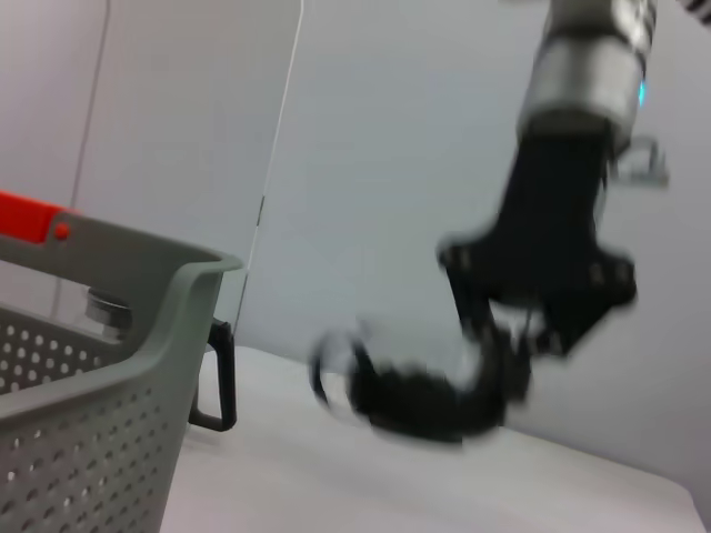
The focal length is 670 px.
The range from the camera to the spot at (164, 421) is 0.294 m.
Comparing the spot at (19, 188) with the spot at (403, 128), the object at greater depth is the spot at (403, 128).
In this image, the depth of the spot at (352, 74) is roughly 0.894 m.
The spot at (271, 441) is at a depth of 0.616 m.
